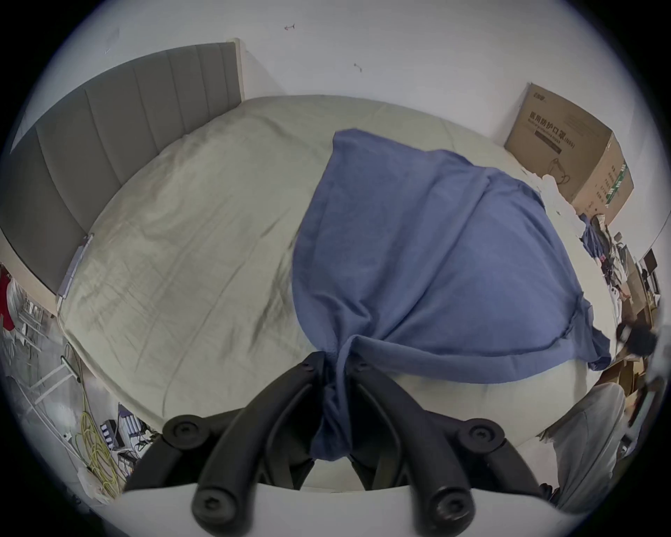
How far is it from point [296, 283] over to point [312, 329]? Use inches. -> About 1.8 inches.
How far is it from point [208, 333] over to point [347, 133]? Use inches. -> About 16.4 inches.
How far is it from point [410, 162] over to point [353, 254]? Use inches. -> About 9.4 inches.
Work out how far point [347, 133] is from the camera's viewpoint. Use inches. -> Point [347, 133] sits about 13.7 inches away.
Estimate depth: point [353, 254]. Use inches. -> 7.9 inches from the camera.
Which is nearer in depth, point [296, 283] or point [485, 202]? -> Closer: point [296, 283]
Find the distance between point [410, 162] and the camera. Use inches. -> Maybe 12.2 inches.
